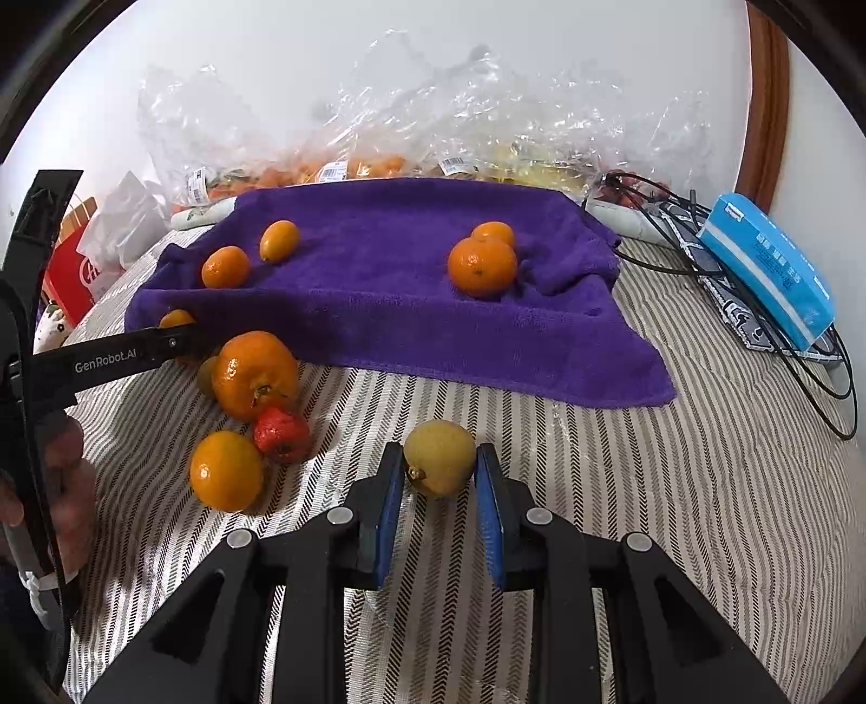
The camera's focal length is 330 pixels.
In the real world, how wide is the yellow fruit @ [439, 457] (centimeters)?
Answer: About 2.4 cm
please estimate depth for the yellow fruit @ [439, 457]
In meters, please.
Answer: About 0.106 m
